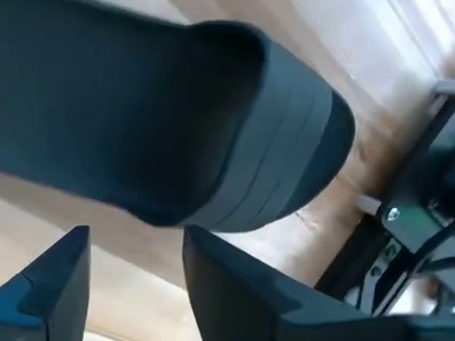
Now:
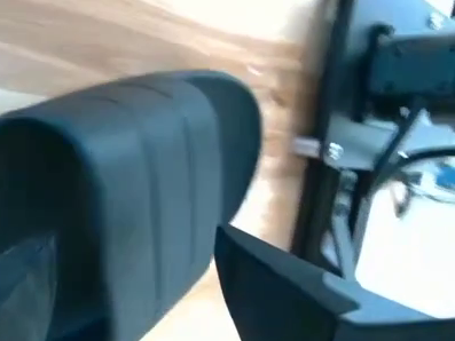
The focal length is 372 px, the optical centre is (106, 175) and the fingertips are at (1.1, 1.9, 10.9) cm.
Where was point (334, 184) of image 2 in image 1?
[380, 246]
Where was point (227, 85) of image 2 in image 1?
[344, 108]
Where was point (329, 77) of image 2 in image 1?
[410, 159]
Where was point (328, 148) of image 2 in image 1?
[388, 211]
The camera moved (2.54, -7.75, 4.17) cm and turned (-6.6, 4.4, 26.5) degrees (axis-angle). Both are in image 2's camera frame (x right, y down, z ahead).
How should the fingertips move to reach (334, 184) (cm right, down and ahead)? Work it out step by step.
Same point in image 1: (380, 246)
Lens distortion: small
With the camera's turn undone = (380, 246) rotated by (6.6, -4.4, -26.5) degrees = (333, 85)
Shift in y = 85 - 184 = -99 px
Pixels from centre = 85 - 175 = -90 px
Depth = (focal length * move down - pixels from centre * move ahead) / shift = (372 * (-7.75) - (-90) * 4.17) / (-99) = (-2883 - (-375.3)) / (-99) = -2507.7 / (-99) = 25.3 cm
Right of the camera = (x - centre x) * depth / focal length = (334 - 106) * 25.3 / 372 = 15.5 cm
Down from the camera = (y - centre y) * depth / focal length = (184 - 175) * 25.3 / 372 = 0.6 cm
Offset = (right, down, depth) - fingertips = (15.5, 0.6, 25.3) - (1.1, 1.9, 10.9) = (14.4, -1.3, 14.4) cm
Would closing now pinch that exact spot? no
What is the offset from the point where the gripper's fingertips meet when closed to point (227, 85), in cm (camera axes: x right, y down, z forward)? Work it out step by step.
Same point in image 1: (344, 108)
Lens distortion: small
With the camera's turn undone = (344, 108) rotated by (6.6, -4.4, -26.5) degrees = (252, -27)
Shift in y = -27 - 85 = -112 px
Pixels from centre = -27 - 175 = -202 px
Depth = (focal length * move down - pixels from centre * move ahead) / shift = (372 * (-7.75) - (-202) * 4.17) / (-112) = (-2883 - (-842.34)) / (-112) = -2040.66 / (-112) = 18.2 cm
Right of the camera = (x - centre x) * depth / focal length = (227 - 106) * 18.2 / 372 = 5.9 cm
Down from the camera = (y - centre y) * depth / focal length = (85 - 175) * 18.2 / 372 = -4.4 cm
Offset = (right, down, depth) - fingertips = (5.9, -4.4, 18.2) - (1.1, 1.9, 10.9) = (4.8, -6.3, 7.3) cm
Would closing now pinch that exact spot? no
